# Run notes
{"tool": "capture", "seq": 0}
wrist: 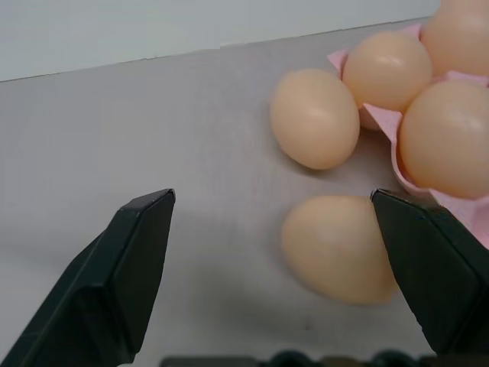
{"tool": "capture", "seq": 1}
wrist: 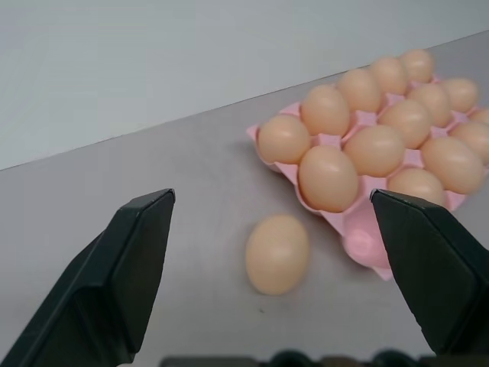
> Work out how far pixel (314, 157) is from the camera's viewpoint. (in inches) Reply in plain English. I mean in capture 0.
Maybe 5.5 inches.
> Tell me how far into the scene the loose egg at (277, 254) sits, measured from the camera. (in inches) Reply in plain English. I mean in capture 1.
6.4 inches or so.
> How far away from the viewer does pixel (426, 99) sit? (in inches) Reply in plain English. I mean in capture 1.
Around 9.6 inches.
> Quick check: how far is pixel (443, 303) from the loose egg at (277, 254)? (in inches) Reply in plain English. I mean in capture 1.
That's roughly 4.0 inches.
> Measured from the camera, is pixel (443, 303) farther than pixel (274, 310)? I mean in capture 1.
no
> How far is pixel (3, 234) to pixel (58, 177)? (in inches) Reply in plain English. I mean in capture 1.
That's roughly 1.8 inches.
